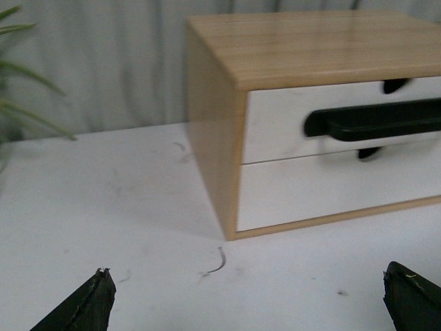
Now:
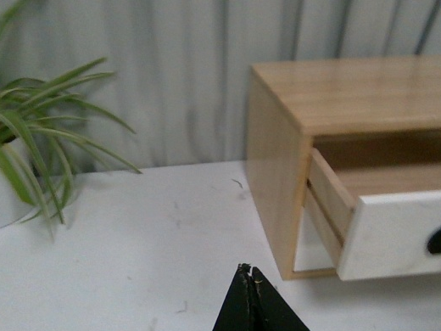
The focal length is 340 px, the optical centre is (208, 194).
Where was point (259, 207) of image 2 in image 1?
[202, 169]
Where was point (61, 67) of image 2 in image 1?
out of view
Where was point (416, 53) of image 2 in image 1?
[353, 7]
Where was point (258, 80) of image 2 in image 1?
[193, 33]
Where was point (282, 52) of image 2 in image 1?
[220, 4]
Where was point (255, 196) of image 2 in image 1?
[198, 158]
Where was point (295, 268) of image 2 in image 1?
[238, 228]
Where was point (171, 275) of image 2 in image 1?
[112, 244]
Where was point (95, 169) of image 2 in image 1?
[23, 137]
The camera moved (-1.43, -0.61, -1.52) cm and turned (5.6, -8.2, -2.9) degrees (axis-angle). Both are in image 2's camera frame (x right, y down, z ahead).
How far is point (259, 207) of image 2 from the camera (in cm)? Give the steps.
Same point in image 1: (202, 169)
Lens distortion: small
Corrected for the turn = (202, 169) rotated by (-5.6, 8.2, 2.9) degrees = (251, 203)
Shift in x = 251 - 259 = -8 px, too small to triangulate
Depth ≈ 52.5 cm
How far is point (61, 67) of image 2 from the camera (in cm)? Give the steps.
Same point in image 1: out of view, so can't triangulate
Depth ≈ 53.2 cm
